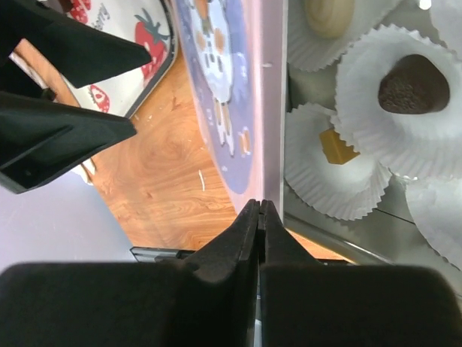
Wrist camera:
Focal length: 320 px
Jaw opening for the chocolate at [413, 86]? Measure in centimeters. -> It measures about 3.2 centimeters.
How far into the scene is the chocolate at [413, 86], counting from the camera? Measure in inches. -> Estimated at 6.1 inches.
